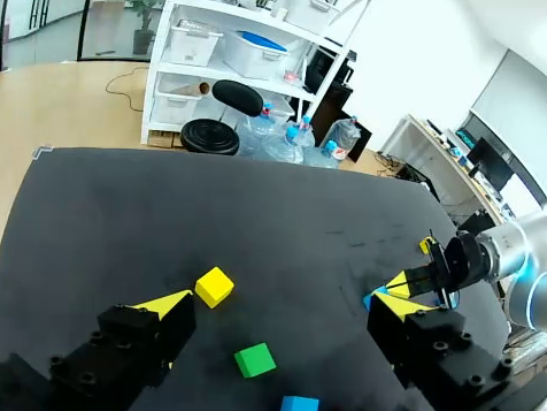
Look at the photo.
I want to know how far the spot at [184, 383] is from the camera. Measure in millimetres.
~184 mm
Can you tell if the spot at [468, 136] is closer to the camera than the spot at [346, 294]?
no
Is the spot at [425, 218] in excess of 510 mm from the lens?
yes
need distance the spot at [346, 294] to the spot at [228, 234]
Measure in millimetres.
~200 mm
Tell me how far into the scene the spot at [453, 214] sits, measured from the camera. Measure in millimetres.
~2629 mm
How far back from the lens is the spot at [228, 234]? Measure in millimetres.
~336 mm
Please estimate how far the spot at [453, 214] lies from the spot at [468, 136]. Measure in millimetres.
~1159 mm
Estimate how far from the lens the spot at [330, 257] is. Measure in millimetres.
~383 mm
